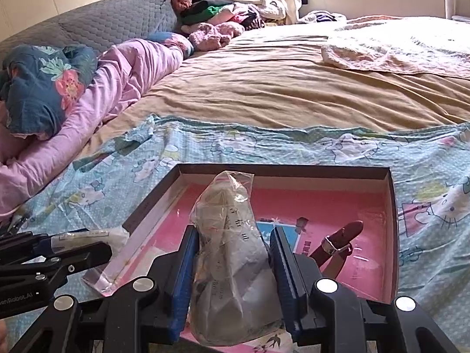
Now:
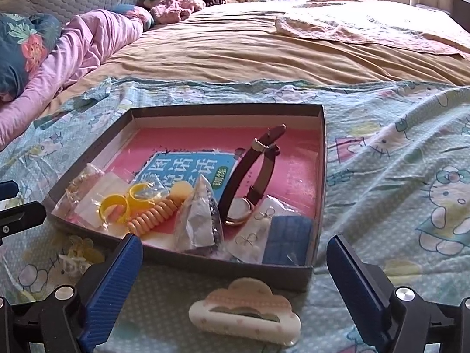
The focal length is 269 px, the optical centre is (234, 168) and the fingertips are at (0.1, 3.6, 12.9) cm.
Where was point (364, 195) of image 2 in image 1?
[432, 279]
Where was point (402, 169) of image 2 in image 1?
out of view
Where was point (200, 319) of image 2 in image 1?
out of view
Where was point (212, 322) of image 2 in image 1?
out of view
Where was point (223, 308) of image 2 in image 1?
out of view
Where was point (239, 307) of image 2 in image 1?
out of view
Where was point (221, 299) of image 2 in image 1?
out of view
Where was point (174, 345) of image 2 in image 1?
out of view
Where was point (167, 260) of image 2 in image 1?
out of view
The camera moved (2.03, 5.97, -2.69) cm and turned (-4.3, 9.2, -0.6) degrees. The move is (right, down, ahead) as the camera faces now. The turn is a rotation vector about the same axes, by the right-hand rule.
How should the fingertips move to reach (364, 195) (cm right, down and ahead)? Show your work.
Match in image 1: (432, 279)
Lens distortion: too large to triangulate
Depth by eye ≈ 23.3 cm
Right of the camera ≈ 12.4 cm
Down from the camera ≈ 2.6 cm
From the fingertips = (right, down, depth) - fingertips = (12.4, 2.6, 23.3) - (0.1, 3.6, 12.9) = (12.3, -1.0, 10.4) cm
Would the fingertips close on that exact spot? no
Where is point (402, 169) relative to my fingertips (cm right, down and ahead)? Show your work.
Match in image 1: out of view, so can't triangulate
Depth by eye ≈ 24.1 cm
Right of the camera ≈ 17.6 cm
Down from the camera ≈ 0.1 cm
From the fingertips = (right, down, depth) - fingertips = (17.6, 0.1, 24.1) - (0.1, 3.6, 12.9) = (17.5, -3.5, 11.2) cm
Would the fingertips close on that exact spot? no
